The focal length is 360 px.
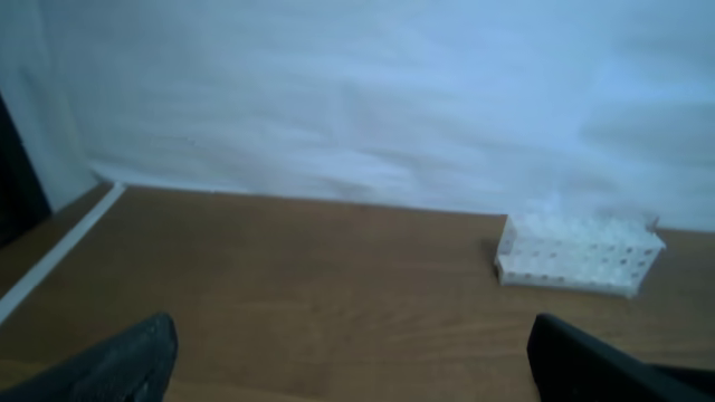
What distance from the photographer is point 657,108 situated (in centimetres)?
54.3

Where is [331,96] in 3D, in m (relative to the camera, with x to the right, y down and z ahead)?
(-0.033, -0.173, 0.592)

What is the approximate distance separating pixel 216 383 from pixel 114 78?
54.4 centimetres

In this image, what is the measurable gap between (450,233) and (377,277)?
17.0 centimetres

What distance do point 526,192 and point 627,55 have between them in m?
0.246

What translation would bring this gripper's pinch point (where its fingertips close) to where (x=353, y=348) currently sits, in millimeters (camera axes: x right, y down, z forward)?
(2, 129, 308)

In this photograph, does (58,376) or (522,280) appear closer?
(58,376)

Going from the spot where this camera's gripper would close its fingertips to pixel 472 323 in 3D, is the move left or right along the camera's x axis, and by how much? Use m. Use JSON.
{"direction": "right", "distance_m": 0.147}

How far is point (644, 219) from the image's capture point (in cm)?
63.8

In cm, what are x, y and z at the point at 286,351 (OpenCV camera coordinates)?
(-7.2, 16.5, 39.9)

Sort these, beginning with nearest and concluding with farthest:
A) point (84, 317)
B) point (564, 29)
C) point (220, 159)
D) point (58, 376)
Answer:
1. point (58, 376)
2. point (84, 317)
3. point (564, 29)
4. point (220, 159)

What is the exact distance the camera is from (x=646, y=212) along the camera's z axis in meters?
0.632

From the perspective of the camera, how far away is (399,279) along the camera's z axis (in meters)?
0.505

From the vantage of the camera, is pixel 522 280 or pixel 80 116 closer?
pixel 522 280

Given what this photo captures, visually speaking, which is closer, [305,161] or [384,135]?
[384,135]

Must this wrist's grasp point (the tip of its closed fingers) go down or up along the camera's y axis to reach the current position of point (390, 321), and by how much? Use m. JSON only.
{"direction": "down", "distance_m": 0.109}

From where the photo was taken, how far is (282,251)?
0.549 m

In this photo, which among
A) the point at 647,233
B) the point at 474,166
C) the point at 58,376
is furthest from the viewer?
the point at 474,166

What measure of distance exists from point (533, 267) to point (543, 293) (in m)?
0.038

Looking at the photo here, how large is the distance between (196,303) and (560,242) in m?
0.472

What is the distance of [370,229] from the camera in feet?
1.990

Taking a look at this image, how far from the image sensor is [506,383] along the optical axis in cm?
37.2

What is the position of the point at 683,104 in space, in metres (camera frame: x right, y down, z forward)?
(0.495, -0.146, 0.535)

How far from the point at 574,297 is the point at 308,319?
35.7 centimetres

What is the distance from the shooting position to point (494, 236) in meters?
0.602

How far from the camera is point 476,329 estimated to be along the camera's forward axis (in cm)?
43.2

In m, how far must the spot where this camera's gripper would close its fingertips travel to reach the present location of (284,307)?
0.379
